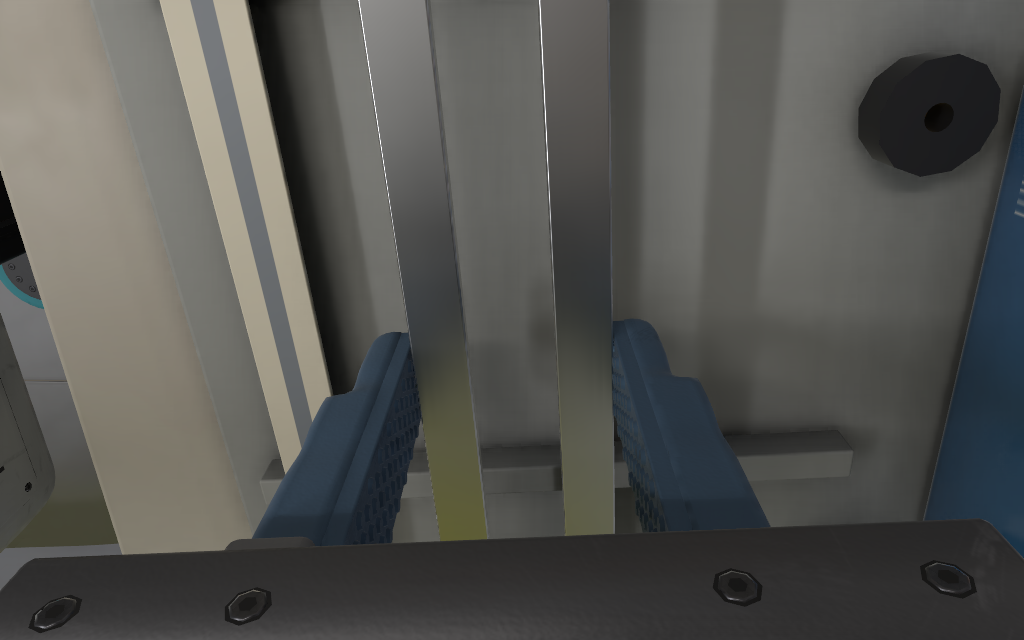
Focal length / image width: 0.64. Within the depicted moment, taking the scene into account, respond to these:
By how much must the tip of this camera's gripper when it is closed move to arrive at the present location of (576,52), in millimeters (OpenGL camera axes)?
(11, 60, 40)

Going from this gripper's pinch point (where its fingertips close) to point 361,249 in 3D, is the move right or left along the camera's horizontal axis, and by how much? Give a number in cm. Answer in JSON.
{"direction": "left", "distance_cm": 4.4}

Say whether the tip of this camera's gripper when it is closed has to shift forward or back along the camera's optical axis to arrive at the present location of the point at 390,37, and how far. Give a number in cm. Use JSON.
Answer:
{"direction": "back", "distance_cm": 4.0}

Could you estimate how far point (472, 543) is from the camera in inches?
2.96

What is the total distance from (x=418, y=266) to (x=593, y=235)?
0.038 meters

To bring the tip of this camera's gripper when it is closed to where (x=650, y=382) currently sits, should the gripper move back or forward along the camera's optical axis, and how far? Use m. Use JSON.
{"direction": "back", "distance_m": 0.035}

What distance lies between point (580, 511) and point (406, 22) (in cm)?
12.0

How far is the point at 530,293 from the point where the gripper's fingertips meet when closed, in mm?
36

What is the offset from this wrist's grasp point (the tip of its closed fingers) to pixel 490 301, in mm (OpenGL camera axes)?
(-7, 16, -32)

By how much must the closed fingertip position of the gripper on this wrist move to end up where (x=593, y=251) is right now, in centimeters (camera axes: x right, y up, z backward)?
(1.7, 2.5, 2.3)

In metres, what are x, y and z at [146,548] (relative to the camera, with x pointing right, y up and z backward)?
(-0.137, -0.086, -0.248)

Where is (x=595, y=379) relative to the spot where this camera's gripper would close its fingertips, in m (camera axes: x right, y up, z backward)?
(0.019, -0.003, 0.011)

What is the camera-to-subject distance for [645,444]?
11.2 cm

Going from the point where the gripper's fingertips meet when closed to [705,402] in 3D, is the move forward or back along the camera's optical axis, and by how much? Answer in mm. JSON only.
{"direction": "back", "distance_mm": 42}

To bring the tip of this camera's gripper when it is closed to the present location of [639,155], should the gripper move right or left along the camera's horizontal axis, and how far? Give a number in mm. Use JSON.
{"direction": "right", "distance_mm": 33}

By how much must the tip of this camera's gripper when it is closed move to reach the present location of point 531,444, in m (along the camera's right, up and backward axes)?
(0.006, -0.030, -0.053)

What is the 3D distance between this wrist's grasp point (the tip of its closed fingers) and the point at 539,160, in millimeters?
56

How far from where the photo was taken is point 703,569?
0.228 feet

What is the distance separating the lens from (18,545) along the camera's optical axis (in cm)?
133.3
